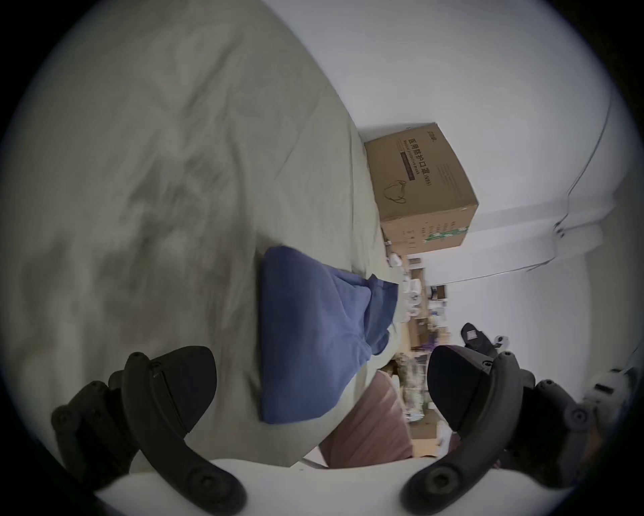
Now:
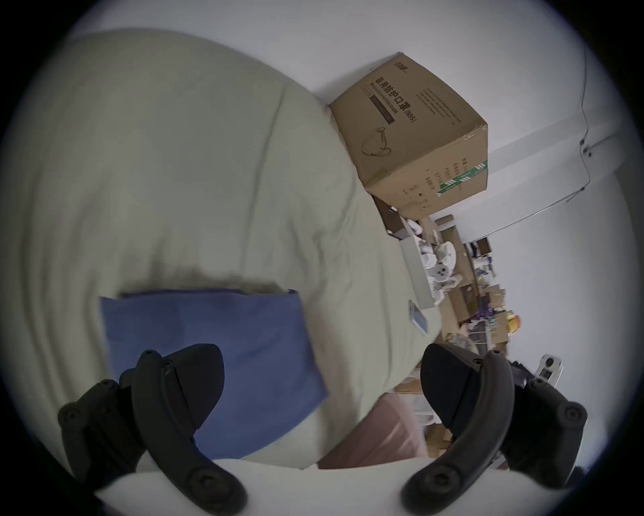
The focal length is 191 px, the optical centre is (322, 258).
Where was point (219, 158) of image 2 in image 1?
[340, 175]
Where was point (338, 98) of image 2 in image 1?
[374, 140]
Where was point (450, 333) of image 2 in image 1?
[403, 353]
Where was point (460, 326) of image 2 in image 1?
[411, 350]
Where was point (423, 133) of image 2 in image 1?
[432, 196]
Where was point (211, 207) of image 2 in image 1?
[341, 209]
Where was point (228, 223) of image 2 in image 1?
[346, 223]
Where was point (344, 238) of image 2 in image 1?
[374, 254]
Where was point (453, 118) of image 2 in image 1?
[457, 193]
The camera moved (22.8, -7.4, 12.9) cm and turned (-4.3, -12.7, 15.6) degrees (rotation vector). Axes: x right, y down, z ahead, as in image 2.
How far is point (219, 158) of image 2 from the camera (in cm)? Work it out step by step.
In image 1: (340, 175)
Lens distortion: too large to triangulate
Depth ≈ 24.3 cm
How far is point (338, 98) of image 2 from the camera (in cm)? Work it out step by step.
In image 1: (374, 140)
Lens distortion: too large to triangulate
Depth ≈ 75.8 cm
